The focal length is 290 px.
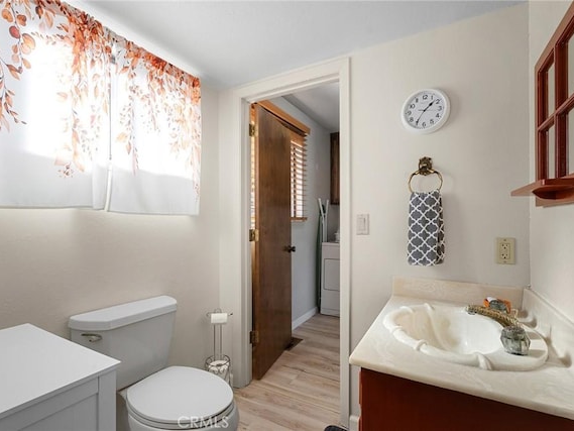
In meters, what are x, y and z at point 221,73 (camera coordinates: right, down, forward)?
(-0.43, -0.94, 1.90)

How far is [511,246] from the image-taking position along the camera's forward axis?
131 cm

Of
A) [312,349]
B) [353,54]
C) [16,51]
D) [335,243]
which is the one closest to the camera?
[16,51]

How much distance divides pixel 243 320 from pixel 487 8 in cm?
224

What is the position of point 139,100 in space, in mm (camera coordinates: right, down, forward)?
(-781, -609, 1527)

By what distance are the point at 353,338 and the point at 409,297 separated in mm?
423

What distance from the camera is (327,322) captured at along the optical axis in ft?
11.0

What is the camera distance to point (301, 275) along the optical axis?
10.9 ft

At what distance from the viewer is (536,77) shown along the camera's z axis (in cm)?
115

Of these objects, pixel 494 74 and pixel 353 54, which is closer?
pixel 494 74

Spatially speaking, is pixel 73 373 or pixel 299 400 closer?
pixel 73 373

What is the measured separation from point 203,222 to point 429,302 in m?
1.47

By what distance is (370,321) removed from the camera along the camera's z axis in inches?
63.4

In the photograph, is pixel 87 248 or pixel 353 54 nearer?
pixel 87 248

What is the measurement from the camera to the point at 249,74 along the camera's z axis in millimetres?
1919

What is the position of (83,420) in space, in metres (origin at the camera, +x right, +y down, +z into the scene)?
(-0.53, 0.53, 0.75)

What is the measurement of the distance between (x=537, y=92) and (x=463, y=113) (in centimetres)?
30

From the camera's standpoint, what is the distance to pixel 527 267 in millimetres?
1285

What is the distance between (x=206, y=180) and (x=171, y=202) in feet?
1.37

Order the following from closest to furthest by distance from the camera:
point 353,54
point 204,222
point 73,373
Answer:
point 73,373, point 353,54, point 204,222

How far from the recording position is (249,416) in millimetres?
1774

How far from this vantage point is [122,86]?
1.44 m

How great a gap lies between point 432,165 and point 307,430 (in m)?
1.63
